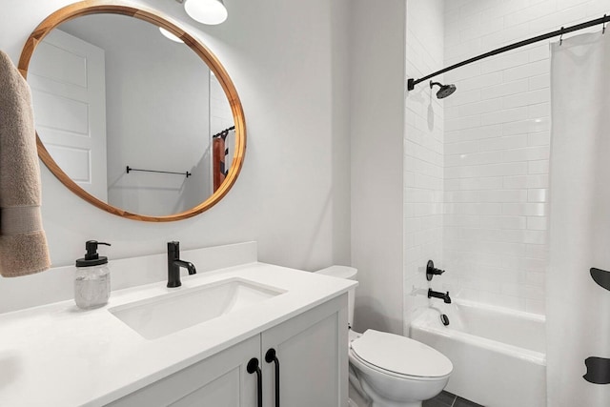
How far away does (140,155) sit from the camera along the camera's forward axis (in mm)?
1048

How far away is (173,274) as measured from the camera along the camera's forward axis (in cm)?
98

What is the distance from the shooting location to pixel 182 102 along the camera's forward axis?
46.0 inches

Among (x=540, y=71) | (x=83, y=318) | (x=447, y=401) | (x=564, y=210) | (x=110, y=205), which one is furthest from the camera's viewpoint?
(x=540, y=71)

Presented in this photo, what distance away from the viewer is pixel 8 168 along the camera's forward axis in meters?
0.50

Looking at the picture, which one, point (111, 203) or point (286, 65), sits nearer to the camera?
point (111, 203)

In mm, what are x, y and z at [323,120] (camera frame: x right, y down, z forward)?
(118, -526, 1832)

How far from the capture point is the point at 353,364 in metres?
1.40

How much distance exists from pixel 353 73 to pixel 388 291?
1514 mm

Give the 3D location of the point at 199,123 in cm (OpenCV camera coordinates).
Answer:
(-45, -34, 122)

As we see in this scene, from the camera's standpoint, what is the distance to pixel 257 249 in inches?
56.0

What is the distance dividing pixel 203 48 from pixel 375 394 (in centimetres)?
172

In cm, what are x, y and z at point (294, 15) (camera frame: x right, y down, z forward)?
(-6, -105, 162)

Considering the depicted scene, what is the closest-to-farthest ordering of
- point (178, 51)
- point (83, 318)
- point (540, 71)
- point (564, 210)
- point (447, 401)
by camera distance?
1. point (83, 318)
2. point (178, 51)
3. point (564, 210)
4. point (447, 401)
5. point (540, 71)

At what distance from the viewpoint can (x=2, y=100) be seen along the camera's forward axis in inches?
19.8

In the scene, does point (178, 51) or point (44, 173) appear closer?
point (44, 173)

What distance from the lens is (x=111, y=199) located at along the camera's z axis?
956mm

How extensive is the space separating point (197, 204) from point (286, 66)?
0.91m

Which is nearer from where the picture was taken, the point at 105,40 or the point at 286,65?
the point at 105,40

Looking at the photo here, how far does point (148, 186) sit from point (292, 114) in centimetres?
86

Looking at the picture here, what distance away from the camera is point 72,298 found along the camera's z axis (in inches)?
33.3

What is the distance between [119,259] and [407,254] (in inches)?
62.0

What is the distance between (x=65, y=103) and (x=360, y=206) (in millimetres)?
1634
